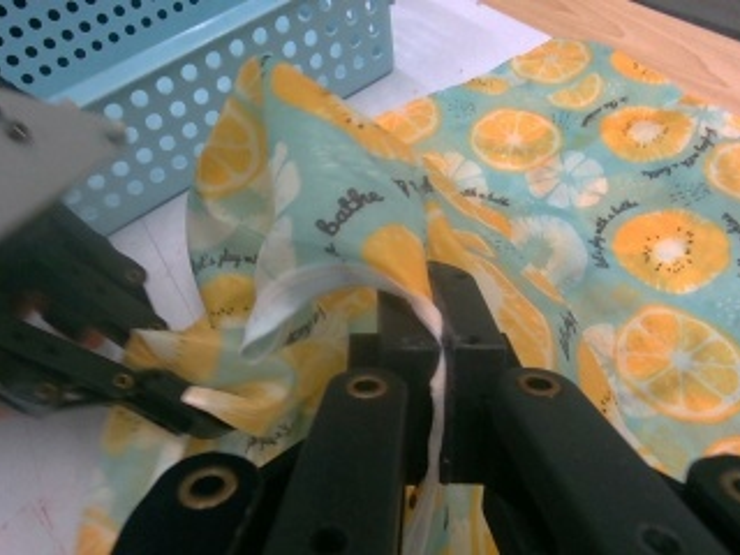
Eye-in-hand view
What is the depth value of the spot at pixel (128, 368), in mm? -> About 176 mm
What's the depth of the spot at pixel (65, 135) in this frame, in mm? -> About 141 mm
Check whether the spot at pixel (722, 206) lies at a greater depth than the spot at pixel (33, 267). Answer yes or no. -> Yes
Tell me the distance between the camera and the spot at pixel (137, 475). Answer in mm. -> About 206 mm
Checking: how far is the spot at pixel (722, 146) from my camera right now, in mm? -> About 256 mm
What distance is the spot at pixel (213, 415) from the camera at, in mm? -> About 176 mm
